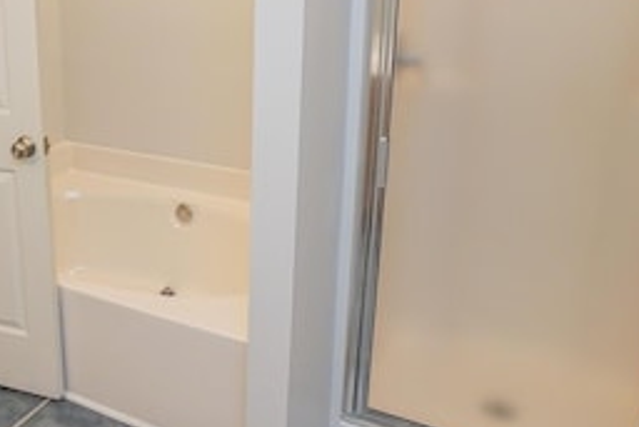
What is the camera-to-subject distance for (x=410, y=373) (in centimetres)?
216

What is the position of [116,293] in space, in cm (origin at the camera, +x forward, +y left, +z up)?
(208, 63, -25)

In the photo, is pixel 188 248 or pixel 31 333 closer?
pixel 31 333

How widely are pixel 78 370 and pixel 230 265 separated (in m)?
0.74

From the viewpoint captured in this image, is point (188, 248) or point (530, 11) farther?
point (188, 248)

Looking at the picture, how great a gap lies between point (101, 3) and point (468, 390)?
1.94 metres

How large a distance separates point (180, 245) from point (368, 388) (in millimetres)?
1003

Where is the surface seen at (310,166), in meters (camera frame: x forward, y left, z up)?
(1.66, 0.03, 0.11)

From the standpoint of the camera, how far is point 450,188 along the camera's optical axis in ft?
6.61

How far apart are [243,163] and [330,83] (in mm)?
1074

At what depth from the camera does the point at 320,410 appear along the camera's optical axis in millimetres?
2060

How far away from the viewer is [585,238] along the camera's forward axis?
1981 mm

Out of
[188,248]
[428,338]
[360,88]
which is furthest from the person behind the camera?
[188,248]

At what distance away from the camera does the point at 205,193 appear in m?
2.80

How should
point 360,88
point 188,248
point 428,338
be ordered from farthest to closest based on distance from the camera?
point 188,248 > point 428,338 > point 360,88

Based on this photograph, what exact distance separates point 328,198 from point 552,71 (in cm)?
63

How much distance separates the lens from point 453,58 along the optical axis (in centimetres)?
190

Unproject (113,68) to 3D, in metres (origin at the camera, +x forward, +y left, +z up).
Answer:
(2.77, 0.87, 0.61)

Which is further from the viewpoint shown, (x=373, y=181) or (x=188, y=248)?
(x=188, y=248)

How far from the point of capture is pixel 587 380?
82.1 inches

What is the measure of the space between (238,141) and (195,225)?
0.38 m

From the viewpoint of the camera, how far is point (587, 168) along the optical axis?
193cm

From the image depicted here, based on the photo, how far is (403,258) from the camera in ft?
6.74
